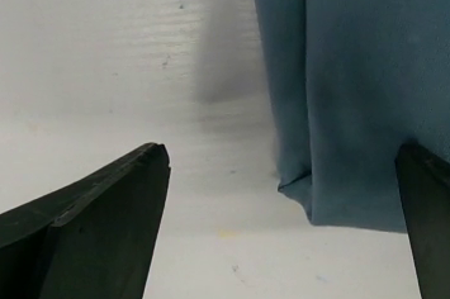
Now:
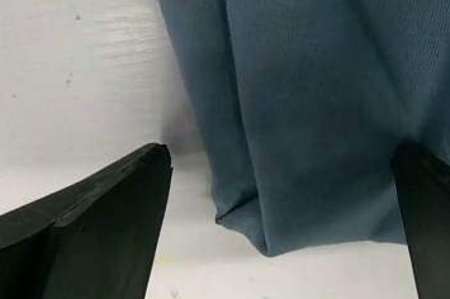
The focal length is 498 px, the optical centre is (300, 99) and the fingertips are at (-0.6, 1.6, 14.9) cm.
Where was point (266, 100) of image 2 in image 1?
[331, 79]
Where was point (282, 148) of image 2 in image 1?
[337, 127]
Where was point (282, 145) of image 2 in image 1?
[338, 123]
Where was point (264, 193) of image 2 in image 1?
[316, 169]
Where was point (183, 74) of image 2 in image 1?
[265, 55]
